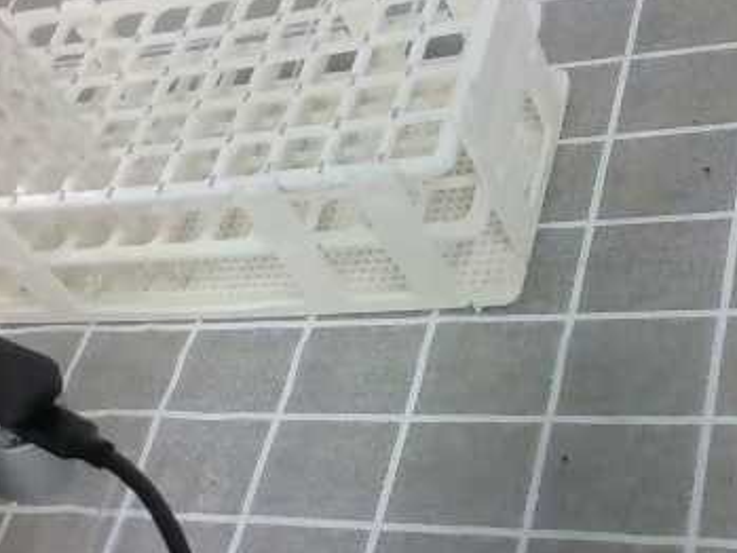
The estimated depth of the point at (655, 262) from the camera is 40 cm.
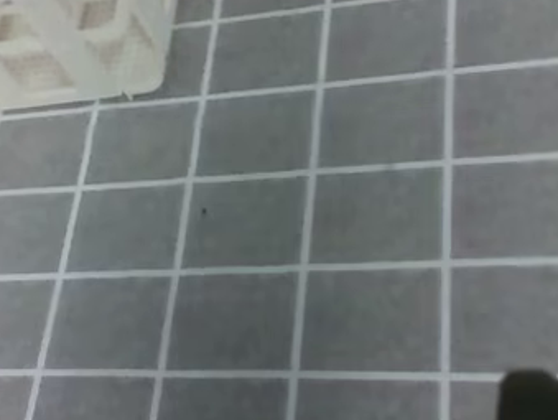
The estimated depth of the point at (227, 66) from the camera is 39 cm.
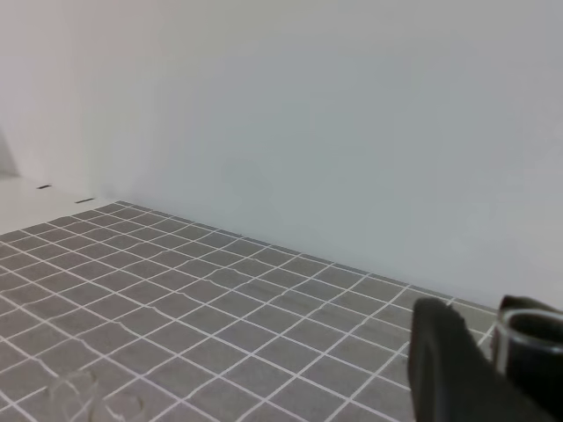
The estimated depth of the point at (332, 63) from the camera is 56 cm.
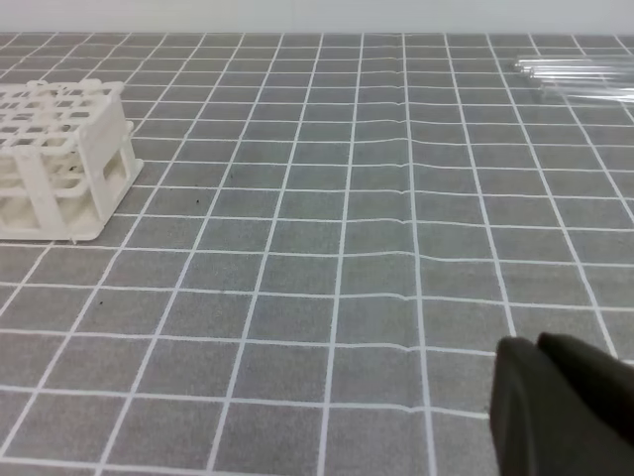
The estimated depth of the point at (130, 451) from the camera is 26 cm.
